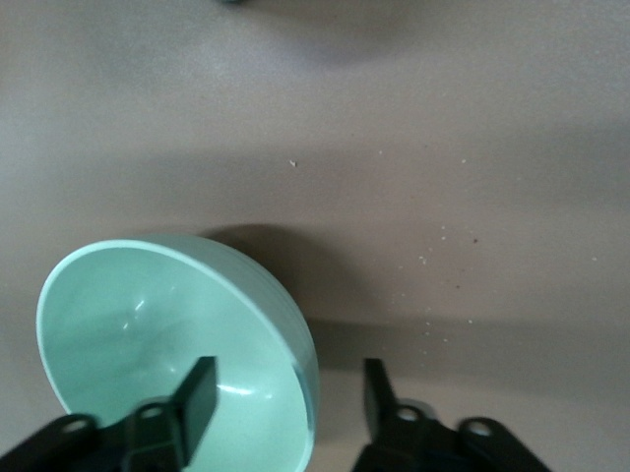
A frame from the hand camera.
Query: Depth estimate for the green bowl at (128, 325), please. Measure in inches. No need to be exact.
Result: 8
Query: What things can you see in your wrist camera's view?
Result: I can see a pale green bowl, my black gripper fingers, some small specks on a greyish surface, and a bit of a dark object at the top edge.
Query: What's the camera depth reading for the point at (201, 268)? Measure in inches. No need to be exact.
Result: 5
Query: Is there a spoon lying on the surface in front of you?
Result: No, there isn't.
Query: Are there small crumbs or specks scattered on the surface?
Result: Yes, there are.
